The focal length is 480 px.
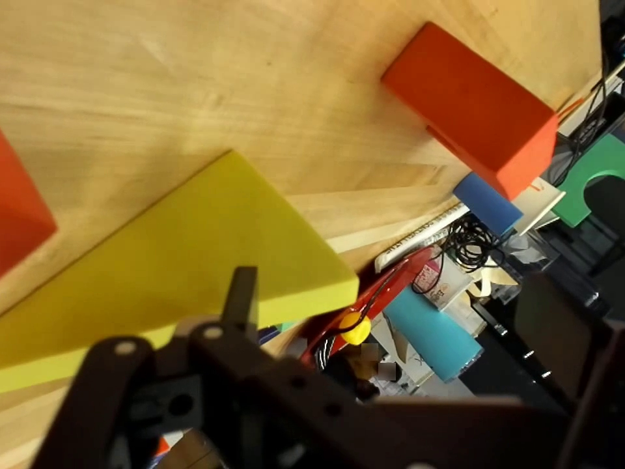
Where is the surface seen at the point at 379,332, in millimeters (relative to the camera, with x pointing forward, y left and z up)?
(947, -132, -194)

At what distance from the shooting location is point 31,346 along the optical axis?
0.547 ft

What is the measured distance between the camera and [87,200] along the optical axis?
157mm

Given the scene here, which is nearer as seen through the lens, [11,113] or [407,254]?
[11,113]

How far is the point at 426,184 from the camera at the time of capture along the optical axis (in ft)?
1.50

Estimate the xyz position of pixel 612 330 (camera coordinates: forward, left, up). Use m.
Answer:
(0.124, -0.077, -0.025)

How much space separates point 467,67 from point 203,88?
124 millimetres

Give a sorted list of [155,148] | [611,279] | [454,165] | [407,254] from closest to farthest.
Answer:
[155,148]
[454,165]
[407,254]
[611,279]

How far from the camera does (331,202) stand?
1.035 feet

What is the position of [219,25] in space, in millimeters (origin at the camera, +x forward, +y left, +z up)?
(142, 28, 62)

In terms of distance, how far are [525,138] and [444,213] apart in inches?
17.51

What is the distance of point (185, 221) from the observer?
0.18 metres

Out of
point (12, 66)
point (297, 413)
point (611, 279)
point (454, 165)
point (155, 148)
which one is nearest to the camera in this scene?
point (297, 413)

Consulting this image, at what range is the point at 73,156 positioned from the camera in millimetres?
140

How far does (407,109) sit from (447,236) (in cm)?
47.5

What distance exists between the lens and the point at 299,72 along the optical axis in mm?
186

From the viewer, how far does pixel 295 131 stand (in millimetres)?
216

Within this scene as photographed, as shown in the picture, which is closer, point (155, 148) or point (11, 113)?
point (11, 113)

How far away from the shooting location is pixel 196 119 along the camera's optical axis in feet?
0.54

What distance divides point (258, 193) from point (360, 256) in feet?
1.05

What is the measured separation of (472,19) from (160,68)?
18.8cm

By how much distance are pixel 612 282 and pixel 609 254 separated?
273mm

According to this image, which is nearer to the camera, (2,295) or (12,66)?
(12,66)
